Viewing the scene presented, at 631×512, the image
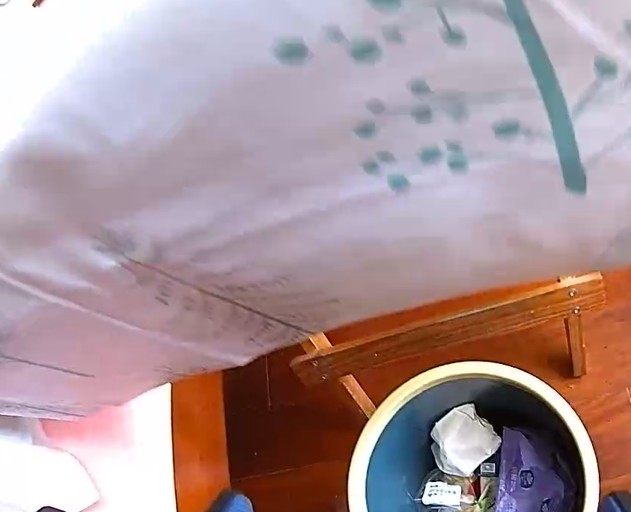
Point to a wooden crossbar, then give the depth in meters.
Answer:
(453, 324), 0.517 meters

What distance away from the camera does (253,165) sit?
0.103 m

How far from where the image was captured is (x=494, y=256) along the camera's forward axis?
13.7cm

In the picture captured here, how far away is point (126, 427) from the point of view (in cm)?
47.7

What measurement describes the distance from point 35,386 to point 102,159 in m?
0.178

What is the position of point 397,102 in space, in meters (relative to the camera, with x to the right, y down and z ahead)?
(0.015, -0.032, 0.089)

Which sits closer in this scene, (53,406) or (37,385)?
(37,385)

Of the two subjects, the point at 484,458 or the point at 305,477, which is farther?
the point at 305,477

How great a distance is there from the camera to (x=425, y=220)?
0.398ft

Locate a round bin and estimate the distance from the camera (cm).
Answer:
[359,503], 39.0 cm

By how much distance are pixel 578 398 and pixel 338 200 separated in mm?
589

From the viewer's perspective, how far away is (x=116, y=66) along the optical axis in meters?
0.077

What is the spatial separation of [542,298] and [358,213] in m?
0.432

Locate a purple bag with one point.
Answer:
(528, 499)

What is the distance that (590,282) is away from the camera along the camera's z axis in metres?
0.446

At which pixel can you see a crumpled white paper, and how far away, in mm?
(462, 439), 472 mm

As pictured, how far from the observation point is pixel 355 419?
2.296ft

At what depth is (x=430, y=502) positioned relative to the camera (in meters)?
0.487

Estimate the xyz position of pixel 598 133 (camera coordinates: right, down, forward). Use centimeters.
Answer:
(6.3, -3.3, 9.0)

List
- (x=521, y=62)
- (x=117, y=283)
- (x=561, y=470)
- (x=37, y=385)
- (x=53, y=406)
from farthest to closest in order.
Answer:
(x=561, y=470) → (x=53, y=406) → (x=37, y=385) → (x=117, y=283) → (x=521, y=62)

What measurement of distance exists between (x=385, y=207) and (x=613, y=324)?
23.86 inches
